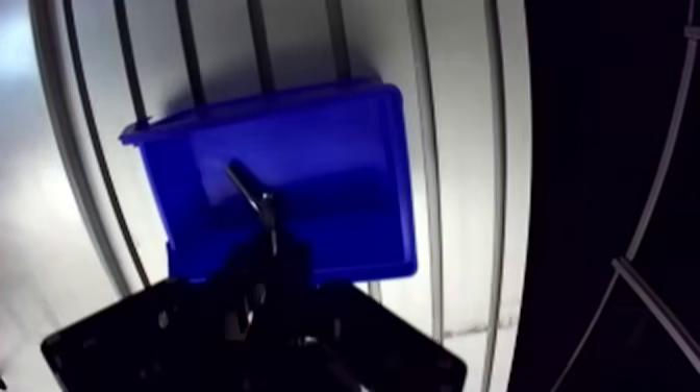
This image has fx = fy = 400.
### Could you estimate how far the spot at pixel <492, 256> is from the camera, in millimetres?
Looks like 295 mm.

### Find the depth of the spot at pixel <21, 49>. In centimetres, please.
Close to 22.1 cm.

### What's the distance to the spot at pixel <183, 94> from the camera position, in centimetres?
Maybe 25.2 cm.

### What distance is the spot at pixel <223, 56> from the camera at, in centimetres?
That's 24.2 cm.

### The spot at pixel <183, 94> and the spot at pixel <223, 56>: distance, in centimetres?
About 3.9 cm apart.

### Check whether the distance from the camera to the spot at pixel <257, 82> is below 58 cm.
yep

